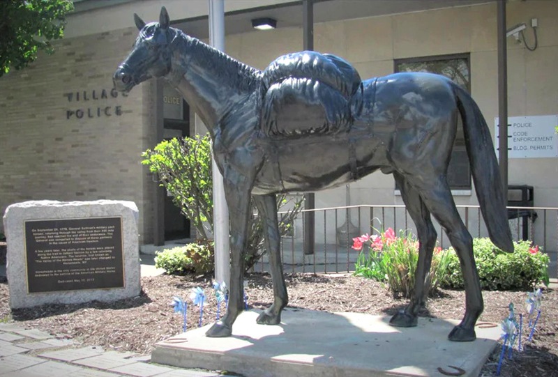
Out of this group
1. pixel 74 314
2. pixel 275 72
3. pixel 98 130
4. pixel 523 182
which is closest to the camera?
pixel 275 72

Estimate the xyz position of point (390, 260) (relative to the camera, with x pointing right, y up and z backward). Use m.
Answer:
(1.22, -0.79, -6.55)

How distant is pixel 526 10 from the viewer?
10.6 metres

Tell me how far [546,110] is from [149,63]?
829 centimetres

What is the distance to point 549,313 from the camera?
5.62m

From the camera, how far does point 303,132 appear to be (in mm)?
4457

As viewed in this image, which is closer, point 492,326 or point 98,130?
point 492,326

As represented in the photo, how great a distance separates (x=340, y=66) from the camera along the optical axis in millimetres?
4562

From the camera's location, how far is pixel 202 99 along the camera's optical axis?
4.84 m

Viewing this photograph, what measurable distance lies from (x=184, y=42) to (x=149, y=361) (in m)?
2.59

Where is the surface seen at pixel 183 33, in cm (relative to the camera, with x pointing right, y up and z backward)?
(-78, 126, -489)

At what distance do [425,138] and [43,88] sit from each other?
1201 centimetres

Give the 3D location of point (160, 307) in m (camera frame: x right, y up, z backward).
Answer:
(-1.31, -1.32, -6.64)

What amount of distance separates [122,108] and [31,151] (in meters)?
3.02

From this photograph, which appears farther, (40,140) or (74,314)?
(40,140)

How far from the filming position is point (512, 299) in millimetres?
6328

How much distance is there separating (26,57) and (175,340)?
10.0 meters

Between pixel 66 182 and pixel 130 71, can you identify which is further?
pixel 66 182

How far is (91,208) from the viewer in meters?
7.12

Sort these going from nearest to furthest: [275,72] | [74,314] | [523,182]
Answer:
[275,72] < [74,314] < [523,182]

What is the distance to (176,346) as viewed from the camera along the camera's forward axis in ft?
15.1

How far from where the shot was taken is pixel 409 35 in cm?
1155

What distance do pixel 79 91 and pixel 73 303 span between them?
7.71 meters
